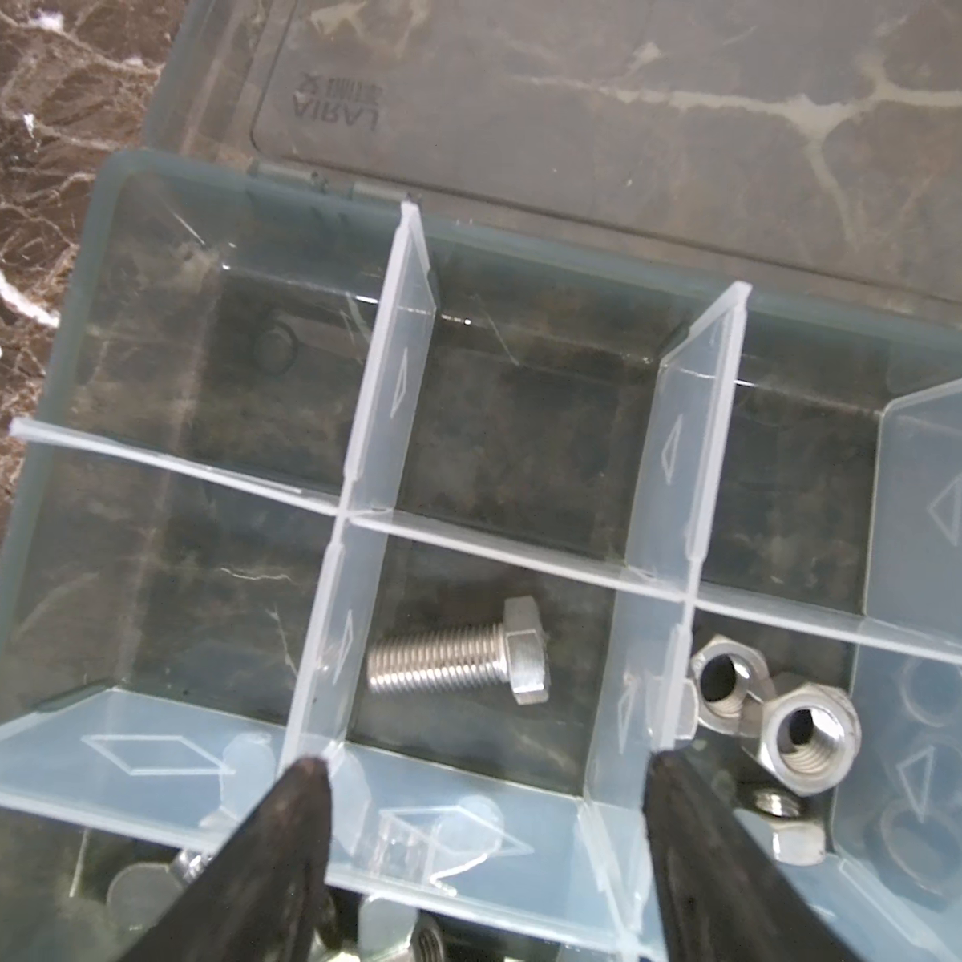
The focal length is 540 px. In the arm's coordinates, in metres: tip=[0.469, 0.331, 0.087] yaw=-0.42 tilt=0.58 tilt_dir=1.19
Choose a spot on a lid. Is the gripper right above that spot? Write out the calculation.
Lid: at (719, 125)
Where the gripper would land: (495, 687)
Error right in the image: about 0.072 m
Error up in the image: about 0.168 m
Image right, in the arm's axes = (cos(yaw), sin(yaw)) = (cos(-0.42), sin(-0.42)) = (0.913, -0.408)
Image up, in the arm's axes = (-sin(yaw), cos(yaw)) = (0.408, 0.913)
Move = error right * image right + error up * image up = 0.072 * (0.913, -0.408) + 0.168 * (0.408, 0.913) = (0.134, 0.124) m
New position = tip + move = (0.469, 0.331) + (0.134, 0.124) = (0.603, 0.455) m
Distance to move = sqrt(0.134^2 + 0.124^2) = 0.183 m
Lined up (within 0.02 m)? 0.183 >= 0.02, so no
